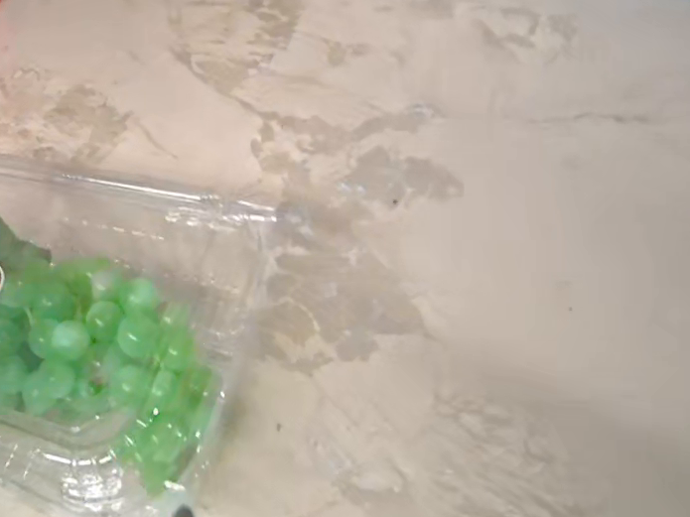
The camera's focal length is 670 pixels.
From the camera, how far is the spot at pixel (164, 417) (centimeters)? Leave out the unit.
29.2
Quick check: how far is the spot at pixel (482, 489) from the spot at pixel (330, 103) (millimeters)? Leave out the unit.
240
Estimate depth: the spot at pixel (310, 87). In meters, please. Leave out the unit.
0.457
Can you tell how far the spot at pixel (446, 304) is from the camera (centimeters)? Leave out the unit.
36.5
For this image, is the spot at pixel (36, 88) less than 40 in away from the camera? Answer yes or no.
yes
